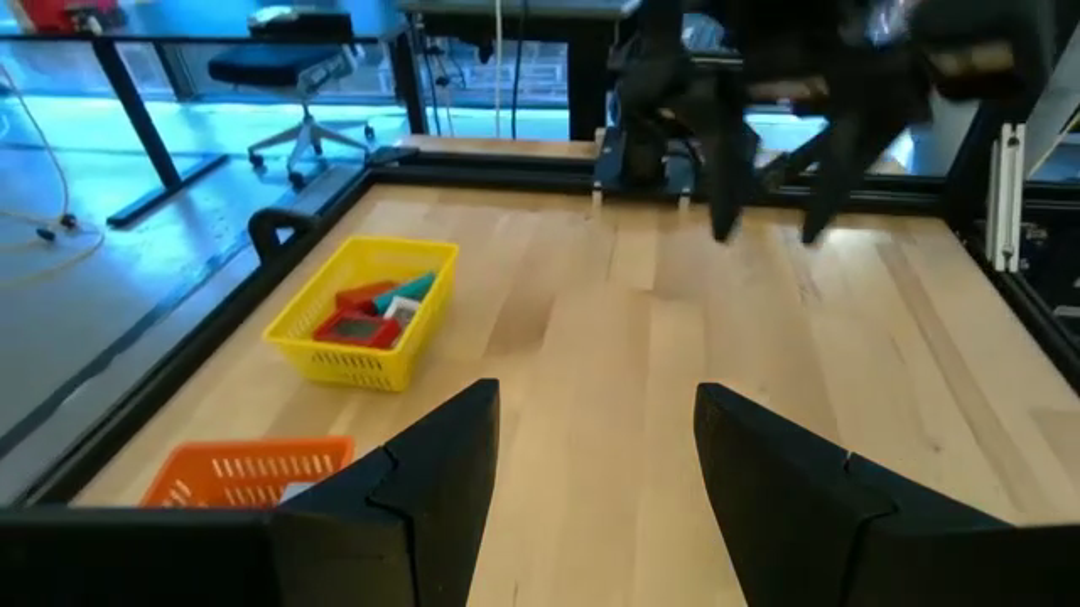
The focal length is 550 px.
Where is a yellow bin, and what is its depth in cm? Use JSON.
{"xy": [373, 260], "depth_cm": 53.4}
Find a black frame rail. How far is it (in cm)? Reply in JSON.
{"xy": [399, 166], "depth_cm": 76.2}
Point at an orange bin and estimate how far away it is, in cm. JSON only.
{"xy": [220, 474], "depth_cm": 34.5}
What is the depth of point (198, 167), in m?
2.89
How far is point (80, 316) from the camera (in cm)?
193.6
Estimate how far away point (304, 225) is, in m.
0.61
